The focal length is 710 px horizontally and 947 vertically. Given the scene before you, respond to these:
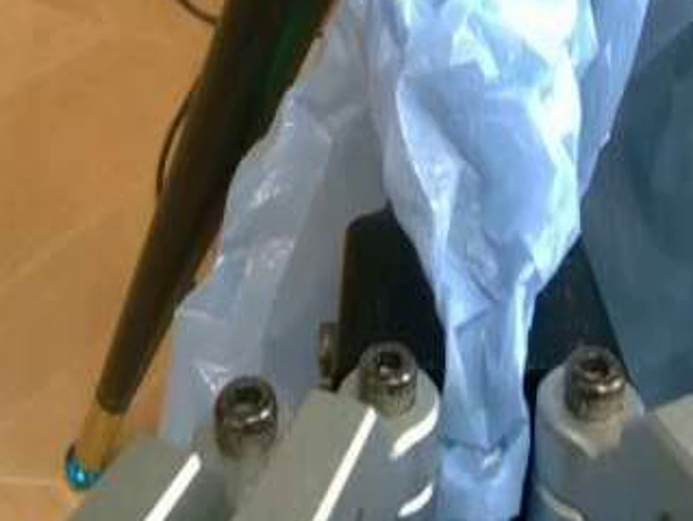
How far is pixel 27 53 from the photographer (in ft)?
2.476

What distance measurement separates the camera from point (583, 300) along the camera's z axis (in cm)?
10.8

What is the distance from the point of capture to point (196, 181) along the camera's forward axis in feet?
1.334

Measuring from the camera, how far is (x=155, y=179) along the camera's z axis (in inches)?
29.98

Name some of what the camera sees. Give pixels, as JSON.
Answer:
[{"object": "blue bag", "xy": [507, 107]}]

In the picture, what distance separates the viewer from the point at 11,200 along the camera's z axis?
689 millimetres

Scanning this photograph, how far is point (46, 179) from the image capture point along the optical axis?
2.335ft

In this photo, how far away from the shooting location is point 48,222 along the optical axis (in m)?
0.696

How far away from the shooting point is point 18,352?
641 mm
